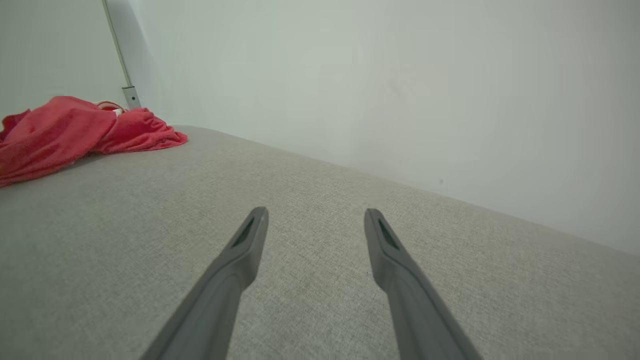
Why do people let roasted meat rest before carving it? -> Resting helps the meat keep its juices, so less runs out when it is cut.
Which has more distance from the camera: the spot at (212, 206) or the spot at (189, 272)? Use a full sentence. -> Out of the spot at (189, 272) and the spot at (212, 206), the one further from the camera is the spot at (212, 206).
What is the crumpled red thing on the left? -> It looks like a piece of red fabric lying in a heap.
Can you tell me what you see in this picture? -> I see my two open gripper fingers over a plain grey surface, with a pale wall behind it and a crumpled red cloth off to the left.
How far does the spot at (564, 265) lie from the point of view of this shot? Answer in mm. Tell me briefly. -> The spot at (564, 265) sits 192mm from the camera.
What is the depth value of the spot seen at (75, 132)? Answer in mm. Use a full sentence. -> The spot seen at (75, 132) lies at roughly 322mm from the camera.
Please give distance of the spot seen at (75, 132) from the spot at (303, 297). Answer in mm. Use a full sentence. -> The straight-line distance between the spot seen at (75, 132) and the spot at (303, 297) is 389mm.
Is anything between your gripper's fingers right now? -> No, the gripper's fingers are open with nothing held between them.
